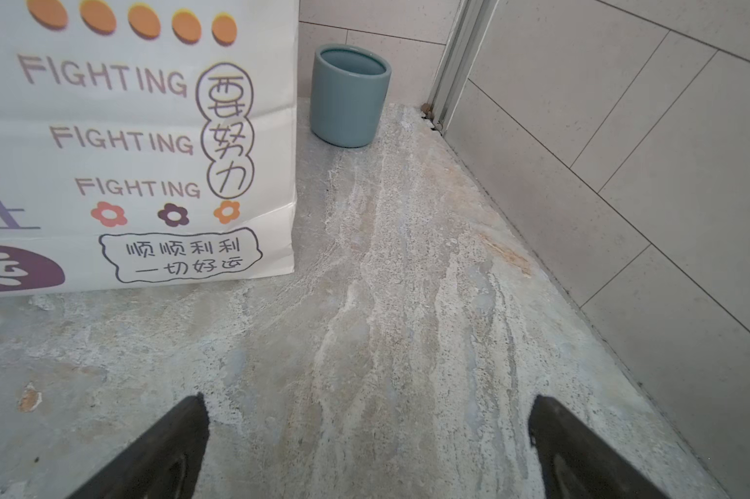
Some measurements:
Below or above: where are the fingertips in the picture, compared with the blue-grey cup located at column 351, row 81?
below
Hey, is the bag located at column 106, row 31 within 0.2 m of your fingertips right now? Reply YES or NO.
YES
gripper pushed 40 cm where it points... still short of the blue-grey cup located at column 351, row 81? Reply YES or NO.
NO
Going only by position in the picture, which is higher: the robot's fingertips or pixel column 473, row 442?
the robot's fingertips
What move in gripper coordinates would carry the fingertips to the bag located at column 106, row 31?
left by 0.083 m / up by 0.093 m / forward by 0.063 m
